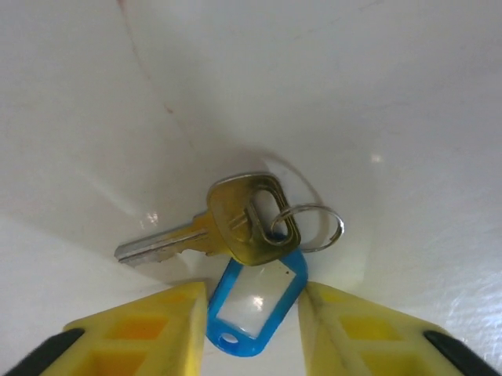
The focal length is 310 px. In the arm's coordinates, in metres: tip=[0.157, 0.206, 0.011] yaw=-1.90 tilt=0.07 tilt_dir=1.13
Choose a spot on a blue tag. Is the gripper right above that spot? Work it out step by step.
Blue tag: at (255, 301)
Where the gripper would land: (253, 298)
Offset right in the picture ≈ 0.000 m
Offset up in the picture ≈ 0.000 m
Picture right, in the arm's axes = (cos(yaw), sin(yaw)) = (cos(-1.90), sin(-1.90)) = (-0.323, -0.946)
Picture up, in the arm's axes = (-sin(yaw), cos(yaw)) = (0.946, -0.323)
Move = offset right × picture right + offset up × picture up = 0.000 × (-0.323, -0.946) + 0.000 × (0.946, -0.323) = (0.000, 0.000) m
Goal = tip + move = (0.157, 0.206) + (0.000, 0.000) = (0.157, 0.206) m
Length of the move = √(0.000² + 0.000²) = 0.000 m
Lined up (within 0.02 m)? 0.000 < 0.02, so yes
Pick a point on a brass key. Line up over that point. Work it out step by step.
Brass key: at (243, 215)
Where the gripper would land: (253, 298)
Offset right in the picture ≈ -0.003 m
Offset up in the picture ≈ 0.031 m
Picture right, in the arm's axes = (cos(yaw), sin(yaw)) = (cos(-1.90), sin(-1.90)) = (-0.323, -0.946)
Picture up, in the arm's axes = (-sin(yaw), cos(yaw)) = (0.946, -0.323)
Move = offset right × picture right + offset up × picture up = -0.003 × (-0.323, -0.946) + 0.031 × (0.946, -0.323) = (0.030, -0.007) m
Goal = tip + move = (0.157, 0.206) + (0.030, -0.007) = (0.187, 0.199) m
Length of the move = √(0.030² + (-0.007)²) = 0.031 m
Lined up before moving (within 0.02 m)? 0.031 ≥ 0.02, so no
